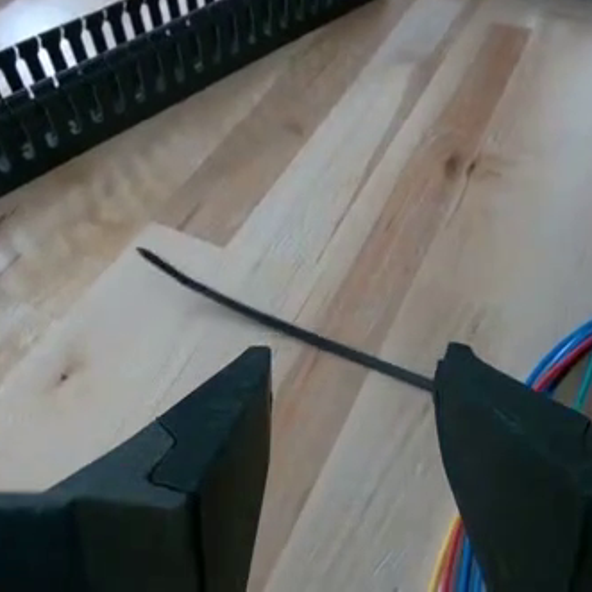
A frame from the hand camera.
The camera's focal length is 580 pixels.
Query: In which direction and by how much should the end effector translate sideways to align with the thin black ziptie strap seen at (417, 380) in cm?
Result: 3.8 centimetres to the right to line up with the thin black ziptie strap seen at (417, 380).
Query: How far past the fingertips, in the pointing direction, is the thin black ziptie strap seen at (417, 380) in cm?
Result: Estimated 10.4 centimetres.
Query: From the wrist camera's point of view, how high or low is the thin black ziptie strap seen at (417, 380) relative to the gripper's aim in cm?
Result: Should be 6.1 centimetres down.
